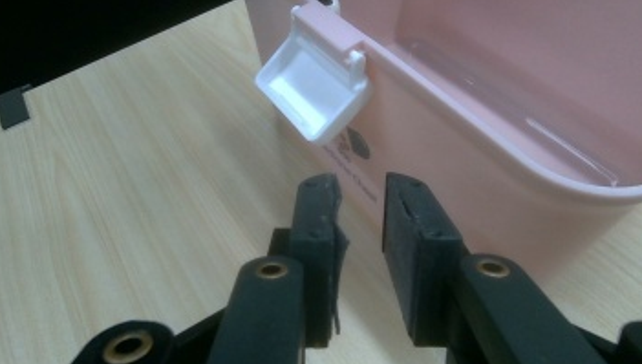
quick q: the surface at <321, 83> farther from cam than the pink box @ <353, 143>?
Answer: no
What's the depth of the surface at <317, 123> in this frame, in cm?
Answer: 14.9
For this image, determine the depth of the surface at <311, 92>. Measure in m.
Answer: 0.155
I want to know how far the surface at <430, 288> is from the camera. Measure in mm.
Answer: 76
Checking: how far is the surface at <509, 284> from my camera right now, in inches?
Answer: 2.5
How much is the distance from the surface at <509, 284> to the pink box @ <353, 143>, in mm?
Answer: 130
